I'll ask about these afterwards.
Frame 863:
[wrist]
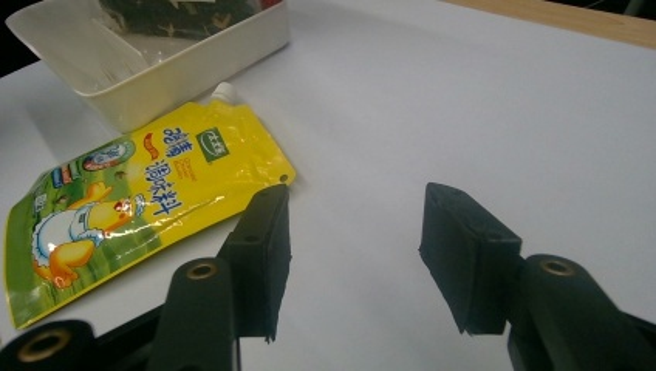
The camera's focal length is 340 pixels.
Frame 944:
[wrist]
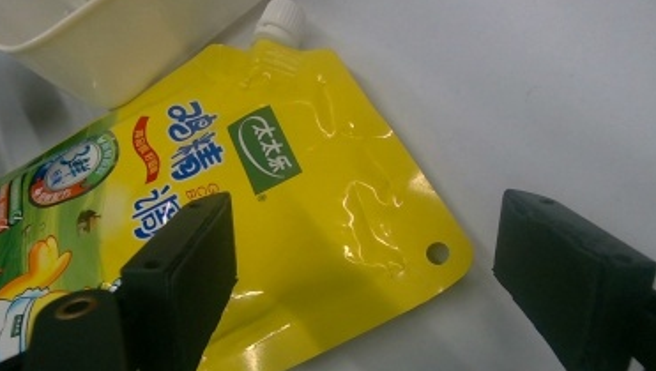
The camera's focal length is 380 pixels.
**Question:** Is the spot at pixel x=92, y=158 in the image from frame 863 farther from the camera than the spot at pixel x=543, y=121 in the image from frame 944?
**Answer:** Yes

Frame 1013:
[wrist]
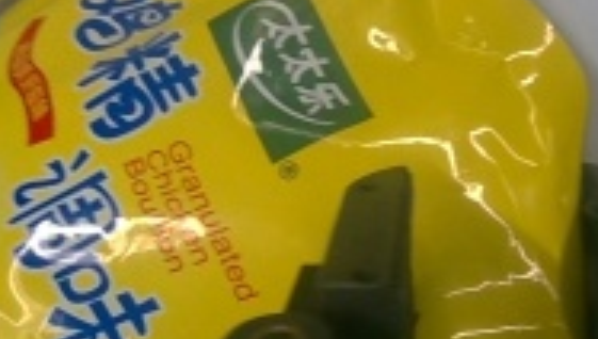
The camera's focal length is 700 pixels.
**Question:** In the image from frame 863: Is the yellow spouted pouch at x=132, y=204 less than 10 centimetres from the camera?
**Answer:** No

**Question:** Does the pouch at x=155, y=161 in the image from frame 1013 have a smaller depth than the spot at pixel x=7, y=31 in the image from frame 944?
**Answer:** Yes

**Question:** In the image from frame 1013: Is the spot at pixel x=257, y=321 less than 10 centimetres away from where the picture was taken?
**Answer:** Yes

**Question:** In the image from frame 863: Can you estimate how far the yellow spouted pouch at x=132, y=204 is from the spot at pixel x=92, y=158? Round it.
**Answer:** 8 centimetres

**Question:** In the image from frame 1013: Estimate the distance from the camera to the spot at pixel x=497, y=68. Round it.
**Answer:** 11 centimetres

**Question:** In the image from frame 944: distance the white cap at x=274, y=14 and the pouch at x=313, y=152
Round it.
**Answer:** 7 centimetres

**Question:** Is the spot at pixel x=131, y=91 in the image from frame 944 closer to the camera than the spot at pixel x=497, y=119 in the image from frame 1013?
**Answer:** No

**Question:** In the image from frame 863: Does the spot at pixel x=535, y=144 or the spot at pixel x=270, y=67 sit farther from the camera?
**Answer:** The spot at pixel x=270, y=67

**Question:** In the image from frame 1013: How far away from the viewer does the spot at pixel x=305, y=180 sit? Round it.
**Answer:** 12 centimetres

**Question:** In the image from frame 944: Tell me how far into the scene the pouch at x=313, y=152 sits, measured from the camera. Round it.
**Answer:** 14 centimetres

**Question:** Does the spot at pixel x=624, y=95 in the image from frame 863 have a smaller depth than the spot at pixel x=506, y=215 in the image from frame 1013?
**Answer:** No

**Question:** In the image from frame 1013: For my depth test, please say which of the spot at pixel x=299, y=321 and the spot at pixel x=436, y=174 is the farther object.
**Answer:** The spot at pixel x=436, y=174

